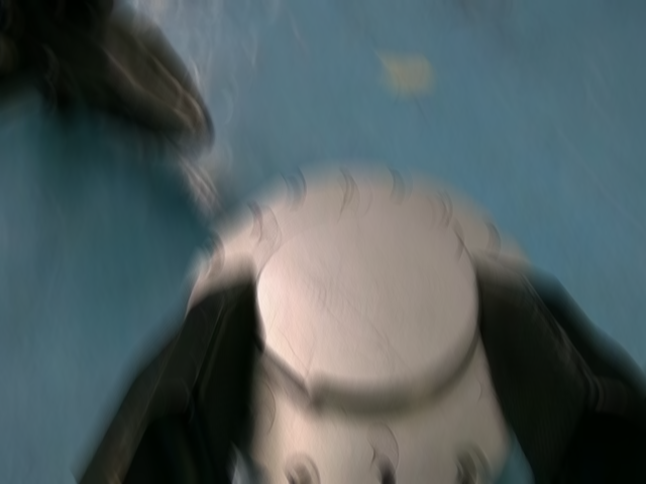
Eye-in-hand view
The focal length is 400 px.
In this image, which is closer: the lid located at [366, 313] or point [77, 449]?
The lid located at [366, 313] is nearer.
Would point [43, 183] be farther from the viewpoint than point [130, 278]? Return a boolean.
True
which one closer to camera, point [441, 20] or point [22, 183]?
It's point [22, 183].
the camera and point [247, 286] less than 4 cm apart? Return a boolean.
False
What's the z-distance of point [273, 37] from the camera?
It's 24.1 cm away.
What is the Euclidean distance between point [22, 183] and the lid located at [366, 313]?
Close to 17.7 cm.
